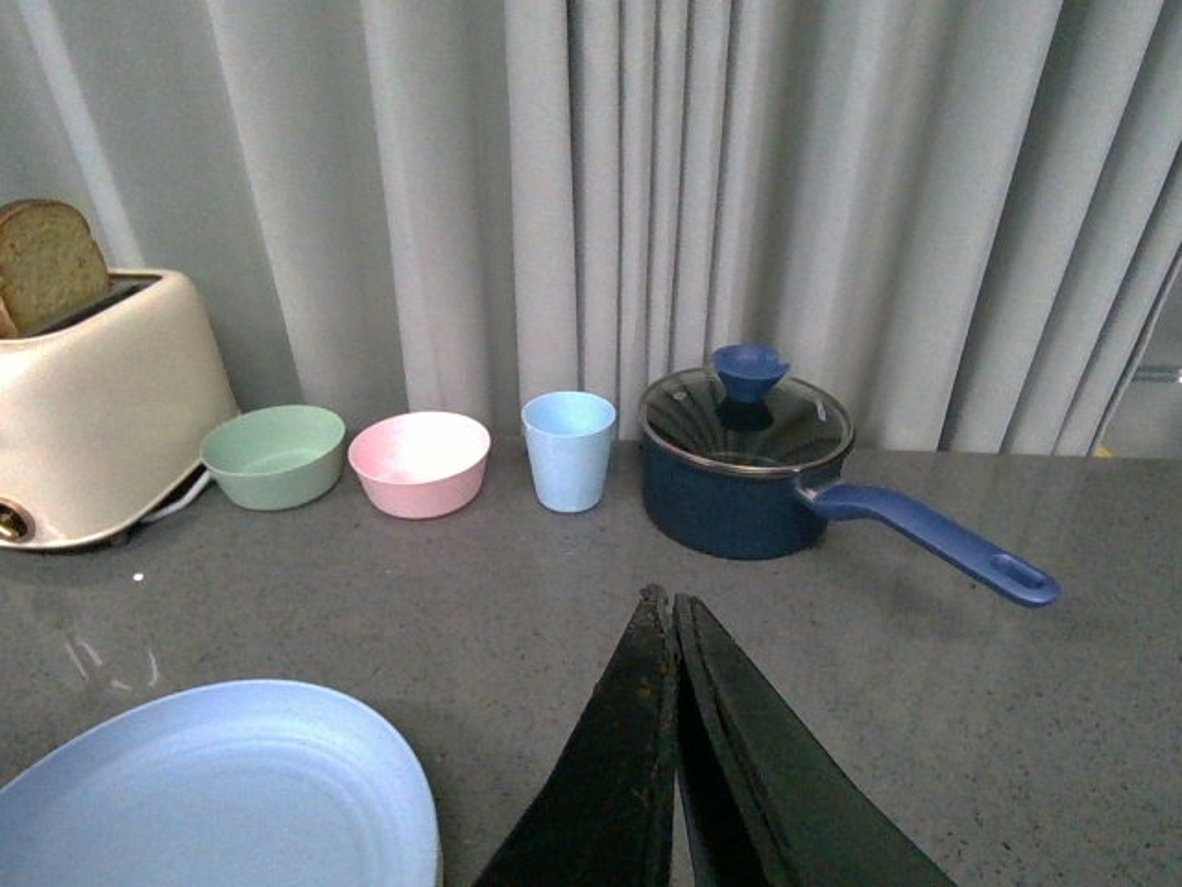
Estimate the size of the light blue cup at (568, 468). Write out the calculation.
True size ~ 10.4 cm
Edge pixels: (568, 392), (568, 512)
Apparent size = 512 - 392 = 120 px
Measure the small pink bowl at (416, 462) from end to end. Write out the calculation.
True size ~ 11.3 cm
Edge pixels: (351, 465), (484, 465)
Apparent size = 484 - 351 = 133 px
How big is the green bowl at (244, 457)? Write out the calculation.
True size ~ 11.6 cm
Edge pixels: (202, 457), (342, 457)
Apparent size = 342 - 202 = 140 px
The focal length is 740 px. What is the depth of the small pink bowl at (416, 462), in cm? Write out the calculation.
Depth = focal length * true size / apparent size = 740 * 11.3 / 133 = 62.9 cm
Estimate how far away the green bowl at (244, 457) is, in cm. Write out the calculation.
Depth = focal length * true size / apparent size = 740 * 11.6 / 140 = 61.3 cm
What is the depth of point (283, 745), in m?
0.389
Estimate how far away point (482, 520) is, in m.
0.598
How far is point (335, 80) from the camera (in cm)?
58.3
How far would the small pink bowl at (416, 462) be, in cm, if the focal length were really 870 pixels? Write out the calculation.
Depth = focal length * true size / apparent size = 870 * 11.3 / 133 = 73.9 cm
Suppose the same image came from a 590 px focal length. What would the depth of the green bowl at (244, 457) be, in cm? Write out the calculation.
Depth = focal length * true size / apparent size = 590 * 11.6 / 140 = 48.9 cm
